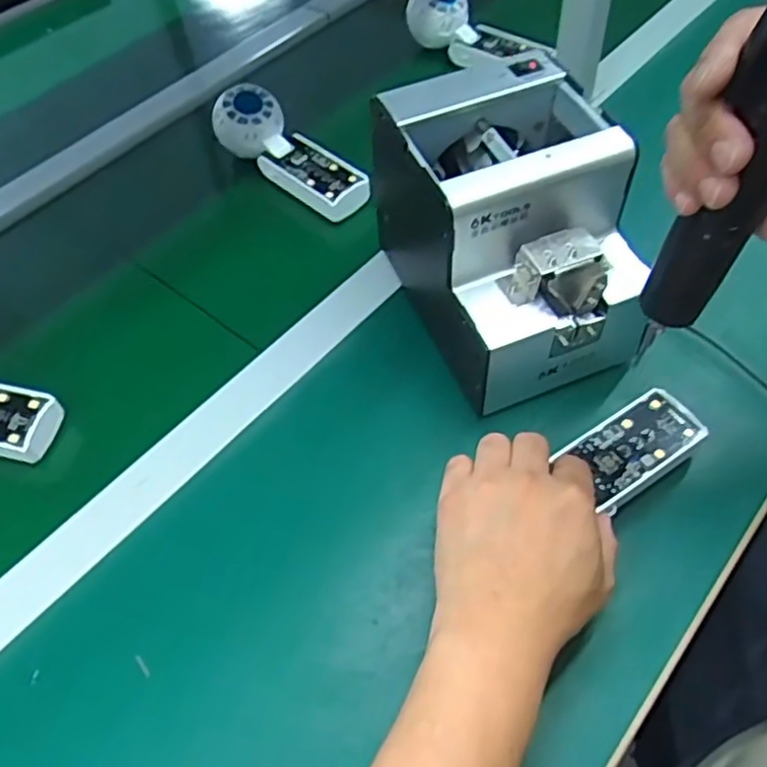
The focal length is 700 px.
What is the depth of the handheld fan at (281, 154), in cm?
63.1
